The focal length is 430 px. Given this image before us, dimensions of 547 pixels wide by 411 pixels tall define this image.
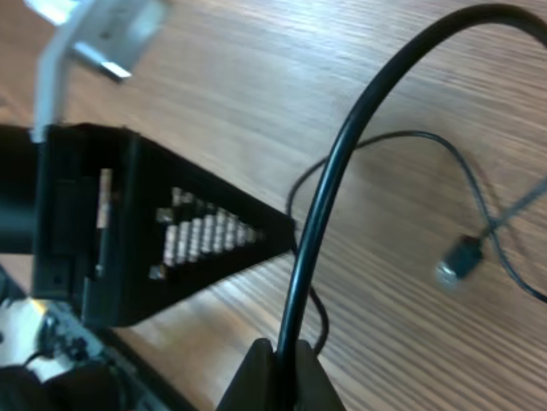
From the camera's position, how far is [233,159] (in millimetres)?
378

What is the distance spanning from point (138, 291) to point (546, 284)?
23.7 cm

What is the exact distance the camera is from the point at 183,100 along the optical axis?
15.96 inches

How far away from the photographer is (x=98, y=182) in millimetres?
154

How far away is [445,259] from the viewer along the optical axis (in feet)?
0.935

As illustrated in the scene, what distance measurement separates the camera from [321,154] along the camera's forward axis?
0.332 metres

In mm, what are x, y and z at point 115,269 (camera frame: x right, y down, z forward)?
(-53, 21, 144)

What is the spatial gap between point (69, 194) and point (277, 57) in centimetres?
24.1

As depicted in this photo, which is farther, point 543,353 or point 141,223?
point 543,353

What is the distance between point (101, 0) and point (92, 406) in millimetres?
366

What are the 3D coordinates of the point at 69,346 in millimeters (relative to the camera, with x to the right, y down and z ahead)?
(-225, 156, 479)

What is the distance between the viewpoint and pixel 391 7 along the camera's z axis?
296mm

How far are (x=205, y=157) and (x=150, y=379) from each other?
23.1 cm

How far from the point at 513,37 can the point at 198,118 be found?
0.259m

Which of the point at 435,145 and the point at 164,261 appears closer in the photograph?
the point at 164,261

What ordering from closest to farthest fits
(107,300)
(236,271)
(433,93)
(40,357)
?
(107,300), (236,271), (433,93), (40,357)

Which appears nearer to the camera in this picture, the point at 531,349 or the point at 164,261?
the point at 164,261

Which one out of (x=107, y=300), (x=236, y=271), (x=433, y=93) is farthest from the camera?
(x=433, y=93)

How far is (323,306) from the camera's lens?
1.107 ft

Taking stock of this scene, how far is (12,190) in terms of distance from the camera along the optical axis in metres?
0.163

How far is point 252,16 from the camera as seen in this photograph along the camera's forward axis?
0.359 metres

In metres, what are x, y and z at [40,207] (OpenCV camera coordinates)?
(-0.079, 0.001, 0.147)

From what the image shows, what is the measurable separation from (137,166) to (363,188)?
0.677 ft
